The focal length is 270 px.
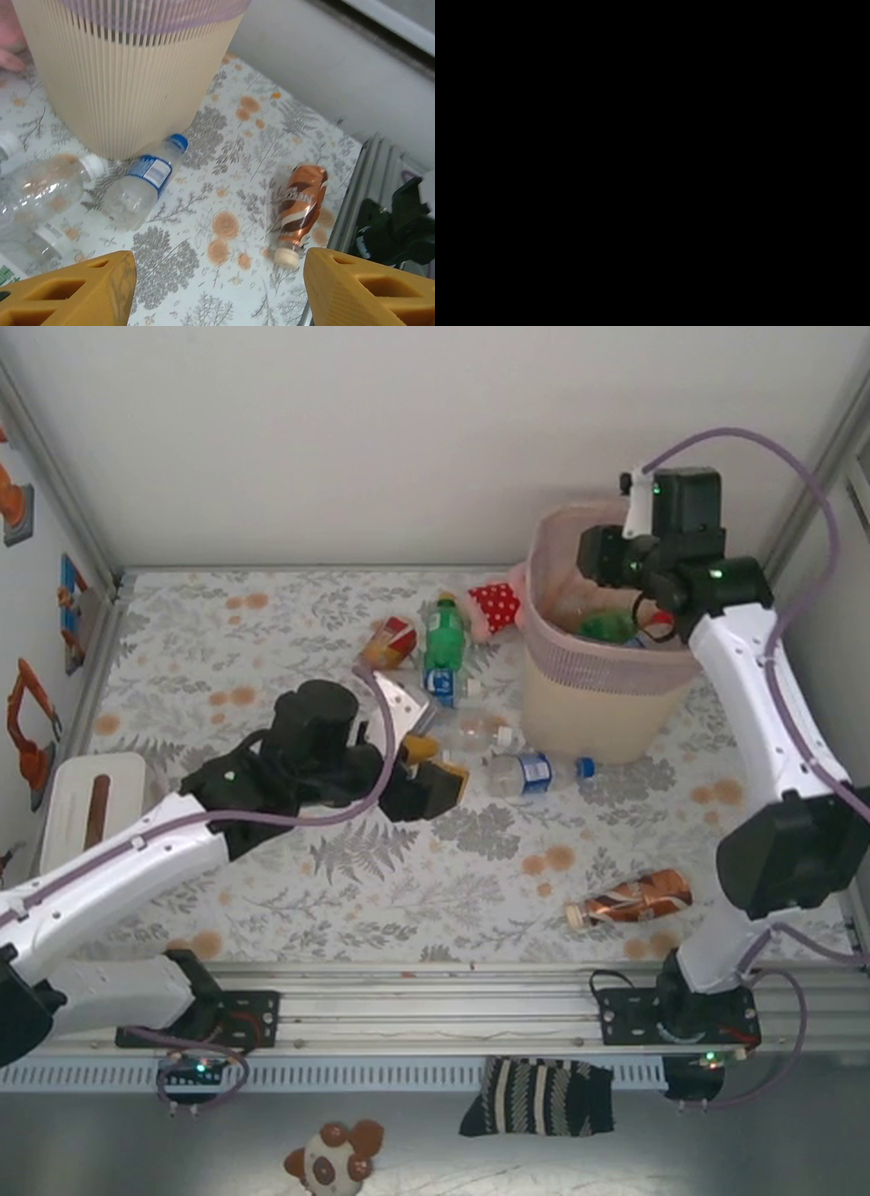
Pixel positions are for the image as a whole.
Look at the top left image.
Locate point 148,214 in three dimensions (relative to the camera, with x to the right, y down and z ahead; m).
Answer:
(-0.081, 0.063, 0.330)

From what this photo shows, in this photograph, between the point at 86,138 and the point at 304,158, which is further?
the point at 304,158

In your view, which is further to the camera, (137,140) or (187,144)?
(187,144)

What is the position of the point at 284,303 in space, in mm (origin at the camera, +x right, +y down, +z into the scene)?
(92, 185, 348)

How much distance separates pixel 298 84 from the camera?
751 mm

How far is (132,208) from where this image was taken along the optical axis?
31.1 cm

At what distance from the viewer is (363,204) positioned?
0.50m

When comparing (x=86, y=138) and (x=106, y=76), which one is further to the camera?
(x=86, y=138)

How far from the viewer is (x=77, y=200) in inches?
13.40

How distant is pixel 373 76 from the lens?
2.090 ft

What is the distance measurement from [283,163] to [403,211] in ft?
0.65

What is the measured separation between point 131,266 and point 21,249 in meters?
0.28

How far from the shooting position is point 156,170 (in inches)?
13.20

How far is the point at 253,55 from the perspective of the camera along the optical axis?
771mm

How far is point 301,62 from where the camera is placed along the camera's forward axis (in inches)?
28.03

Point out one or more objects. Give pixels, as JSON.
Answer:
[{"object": "blue-capped clear bottle", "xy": [144, 182]}]

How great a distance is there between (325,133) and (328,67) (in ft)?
0.69

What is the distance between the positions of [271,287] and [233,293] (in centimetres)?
5.6
